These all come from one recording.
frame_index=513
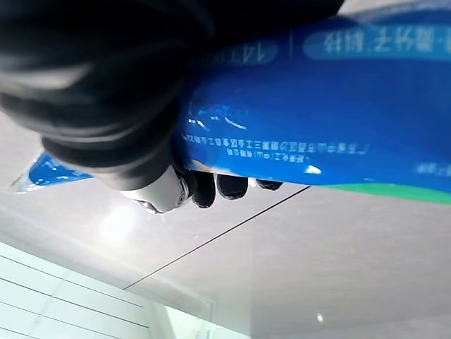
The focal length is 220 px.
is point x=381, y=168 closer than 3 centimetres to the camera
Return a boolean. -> False
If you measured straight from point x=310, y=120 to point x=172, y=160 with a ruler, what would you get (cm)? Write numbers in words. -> Six centimetres.
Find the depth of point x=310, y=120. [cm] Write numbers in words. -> Six centimetres.
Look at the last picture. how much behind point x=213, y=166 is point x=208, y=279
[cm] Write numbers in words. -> Eighty-one centimetres.
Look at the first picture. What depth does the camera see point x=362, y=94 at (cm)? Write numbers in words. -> Six centimetres.
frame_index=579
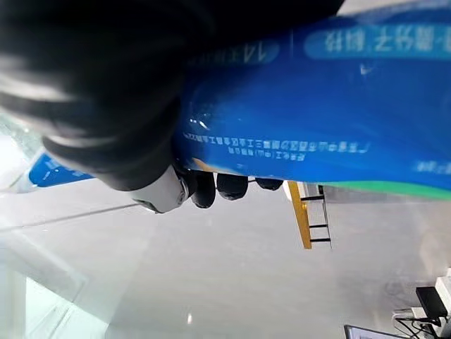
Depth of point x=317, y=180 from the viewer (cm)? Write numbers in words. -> Eight centimetres.
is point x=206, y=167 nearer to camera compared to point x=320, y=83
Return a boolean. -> False
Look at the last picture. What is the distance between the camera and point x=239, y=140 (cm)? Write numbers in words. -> Eight centimetres.
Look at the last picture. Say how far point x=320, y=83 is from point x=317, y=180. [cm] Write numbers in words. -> Three centimetres.
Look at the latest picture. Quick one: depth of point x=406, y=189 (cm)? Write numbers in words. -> Seven centimetres.
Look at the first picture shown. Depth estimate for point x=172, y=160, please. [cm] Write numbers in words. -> Nine centimetres.
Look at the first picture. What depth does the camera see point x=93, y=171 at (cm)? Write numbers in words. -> Seven centimetres.
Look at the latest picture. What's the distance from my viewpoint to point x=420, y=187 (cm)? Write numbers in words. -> Seven centimetres.
